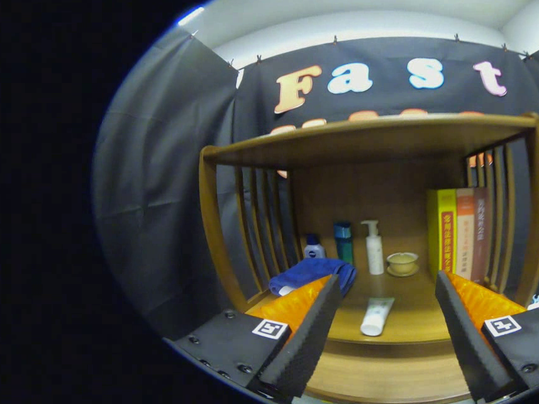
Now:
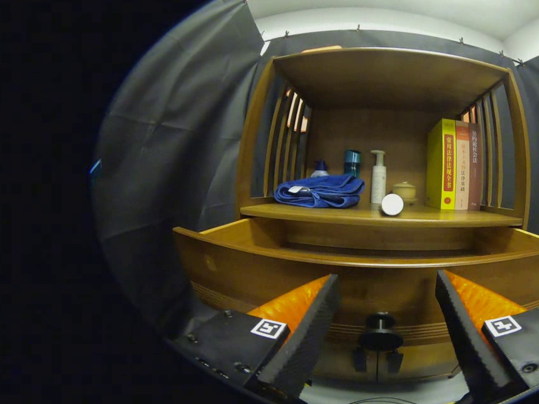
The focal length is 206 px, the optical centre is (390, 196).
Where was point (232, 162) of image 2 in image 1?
[229, 219]
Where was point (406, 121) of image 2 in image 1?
[400, 174]
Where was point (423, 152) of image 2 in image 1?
[425, 211]
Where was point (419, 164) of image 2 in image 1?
[419, 225]
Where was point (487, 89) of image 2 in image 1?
[500, 141]
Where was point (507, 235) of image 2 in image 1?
hidden
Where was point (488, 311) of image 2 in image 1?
on the gripper
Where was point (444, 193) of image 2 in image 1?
hidden
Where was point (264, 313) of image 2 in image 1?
on the gripper
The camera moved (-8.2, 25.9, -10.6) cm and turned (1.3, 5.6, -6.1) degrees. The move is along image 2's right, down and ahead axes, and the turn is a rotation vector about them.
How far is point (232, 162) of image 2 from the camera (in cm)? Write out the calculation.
In image 1: (229, 219)
Lens distortion: too large to triangulate
Estimated depth ≈ 80.8 cm
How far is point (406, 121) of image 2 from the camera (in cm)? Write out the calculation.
In image 1: (400, 174)
Lens distortion: too large to triangulate
Estimated depth ≈ 71.5 cm
